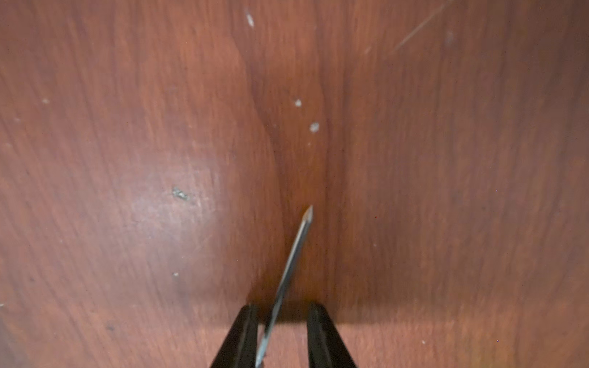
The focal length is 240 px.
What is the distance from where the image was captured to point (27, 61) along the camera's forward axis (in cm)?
6.2

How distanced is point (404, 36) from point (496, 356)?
0.133m

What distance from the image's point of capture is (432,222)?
8.6 cm

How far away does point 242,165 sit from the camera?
75 millimetres

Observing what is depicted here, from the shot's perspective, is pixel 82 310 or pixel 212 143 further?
pixel 82 310

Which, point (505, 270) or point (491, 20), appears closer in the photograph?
point (491, 20)

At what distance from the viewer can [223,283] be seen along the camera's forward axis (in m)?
0.090

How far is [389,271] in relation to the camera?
92 mm

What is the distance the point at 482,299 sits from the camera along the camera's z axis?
10.0cm

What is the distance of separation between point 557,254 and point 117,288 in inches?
6.46

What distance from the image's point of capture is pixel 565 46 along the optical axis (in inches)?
2.70

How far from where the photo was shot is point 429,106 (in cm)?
7.2

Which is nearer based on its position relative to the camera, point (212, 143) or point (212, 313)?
point (212, 143)

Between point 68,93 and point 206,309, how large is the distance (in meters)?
0.080

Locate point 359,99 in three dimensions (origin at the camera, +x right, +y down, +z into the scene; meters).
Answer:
(0.018, -0.022, 0.070)

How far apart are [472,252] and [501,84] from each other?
0.054 metres

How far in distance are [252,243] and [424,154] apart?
0.062m

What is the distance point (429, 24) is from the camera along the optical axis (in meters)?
0.064

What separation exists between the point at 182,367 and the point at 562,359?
171 millimetres

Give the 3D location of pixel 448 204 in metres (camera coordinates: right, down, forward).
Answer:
(0.051, 0.006, 0.084)

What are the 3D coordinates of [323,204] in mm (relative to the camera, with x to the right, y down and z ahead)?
(9, 6, 81)
